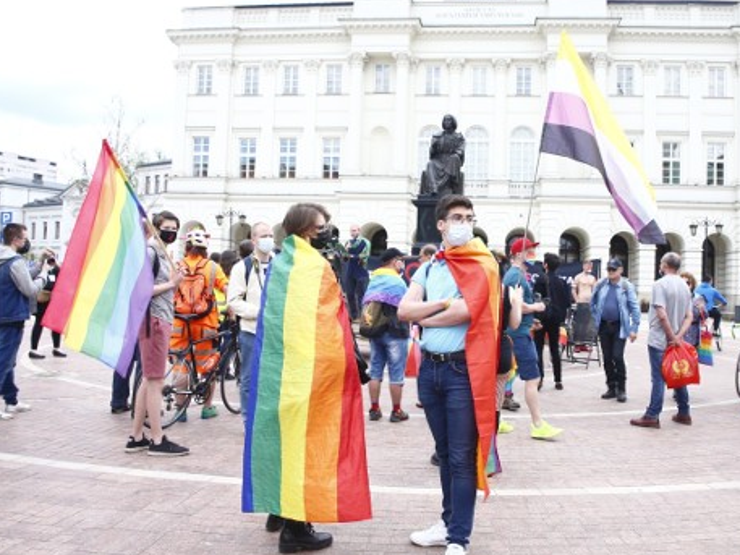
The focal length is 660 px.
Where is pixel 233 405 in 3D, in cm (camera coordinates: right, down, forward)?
(-177, 168, 890)

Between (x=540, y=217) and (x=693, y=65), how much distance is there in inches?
533

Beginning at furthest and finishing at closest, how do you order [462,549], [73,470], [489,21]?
[489,21] → [73,470] → [462,549]

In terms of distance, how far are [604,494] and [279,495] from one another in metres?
2.77

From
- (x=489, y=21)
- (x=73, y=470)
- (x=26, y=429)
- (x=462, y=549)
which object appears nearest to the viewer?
(x=462, y=549)

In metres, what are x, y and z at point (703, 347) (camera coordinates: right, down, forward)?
(5.72, 1.20, 10.98)

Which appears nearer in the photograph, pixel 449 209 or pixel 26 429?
pixel 449 209

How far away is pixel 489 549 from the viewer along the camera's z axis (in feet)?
13.5

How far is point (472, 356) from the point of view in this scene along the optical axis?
3.74m

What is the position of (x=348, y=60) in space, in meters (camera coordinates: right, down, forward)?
(-1.29, -13.74, 42.17)

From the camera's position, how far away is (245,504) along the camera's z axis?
159 inches

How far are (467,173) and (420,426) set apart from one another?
34686 millimetres

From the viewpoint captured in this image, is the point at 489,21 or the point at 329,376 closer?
the point at 329,376

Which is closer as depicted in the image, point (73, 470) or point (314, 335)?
point (314, 335)

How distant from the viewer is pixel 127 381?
8613 millimetres

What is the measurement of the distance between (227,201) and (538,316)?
3585cm

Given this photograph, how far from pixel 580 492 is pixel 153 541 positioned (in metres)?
3.21

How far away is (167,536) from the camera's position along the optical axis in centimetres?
436

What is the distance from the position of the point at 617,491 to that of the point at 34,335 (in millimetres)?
12506

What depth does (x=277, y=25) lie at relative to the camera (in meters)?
43.4

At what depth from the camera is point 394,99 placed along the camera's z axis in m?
41.6

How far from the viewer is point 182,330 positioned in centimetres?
784

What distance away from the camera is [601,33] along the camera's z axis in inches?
1521
